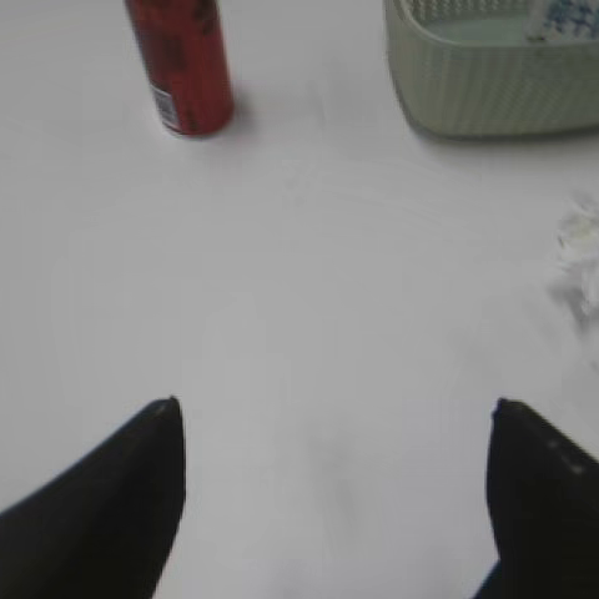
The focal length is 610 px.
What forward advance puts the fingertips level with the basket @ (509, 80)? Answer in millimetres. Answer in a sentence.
The along-axis distance from the fingertips to the basket @ (509, 80) works out to 325 mm.
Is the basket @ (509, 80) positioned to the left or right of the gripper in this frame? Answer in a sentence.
Relative to the gripper, the basket @ (509, 80) is on the right.
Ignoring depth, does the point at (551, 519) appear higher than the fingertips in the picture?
No.
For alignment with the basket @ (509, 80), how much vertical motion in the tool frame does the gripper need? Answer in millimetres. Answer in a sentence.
In the end effector frame, the vertical misalignment between the approach axis and the basket @ (509, 80) is 55 mm up.
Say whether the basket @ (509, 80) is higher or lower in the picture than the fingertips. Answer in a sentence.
The basket @ (509, 80) is higher in the picture.
